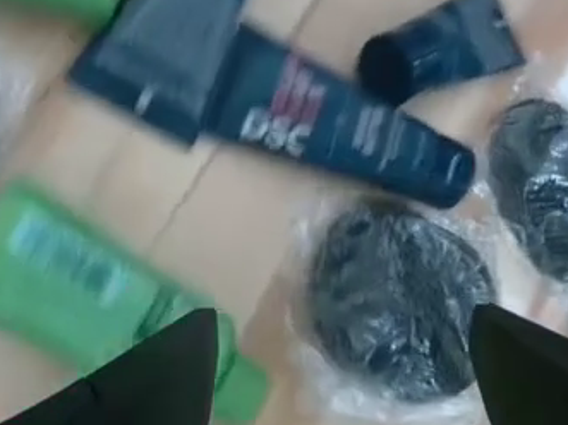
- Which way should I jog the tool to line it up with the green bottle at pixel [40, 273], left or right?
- The green bottle at pixel [40, 273]? left.
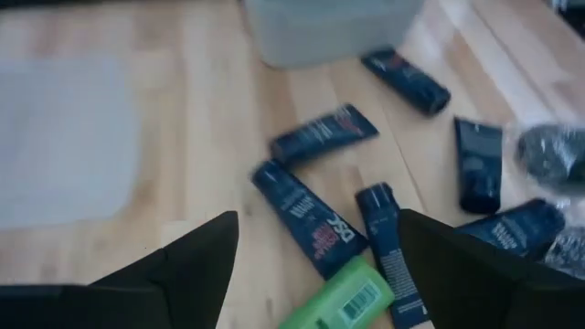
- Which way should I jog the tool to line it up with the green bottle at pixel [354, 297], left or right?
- The green bottle at pixel [354, 297]? right.
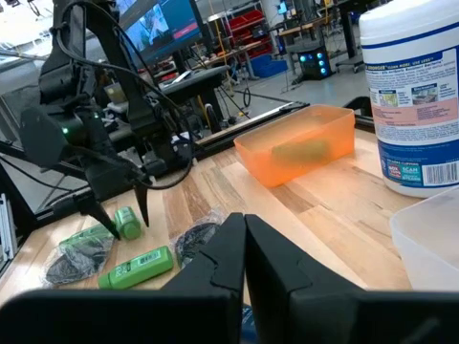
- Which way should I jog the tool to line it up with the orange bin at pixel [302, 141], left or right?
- The orange bin at pixel [302, 141]? right.
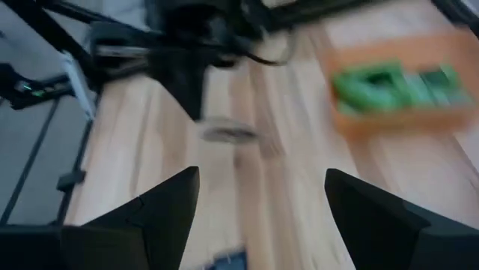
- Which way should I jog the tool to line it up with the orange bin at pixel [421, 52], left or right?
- The orange bin at pixel [421, 52]? right.
